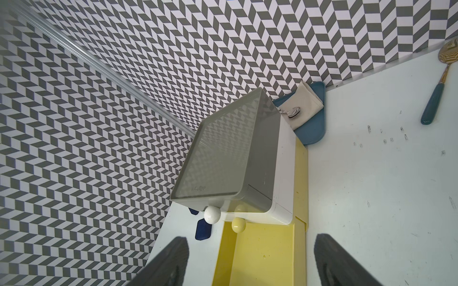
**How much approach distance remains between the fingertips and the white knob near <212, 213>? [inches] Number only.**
5.0

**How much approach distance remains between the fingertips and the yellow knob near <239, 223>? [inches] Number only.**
5.9

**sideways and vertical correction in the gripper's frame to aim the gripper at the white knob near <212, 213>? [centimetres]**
left 4.7, down 11.8

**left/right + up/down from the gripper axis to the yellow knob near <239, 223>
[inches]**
left 0.1, down 6.5

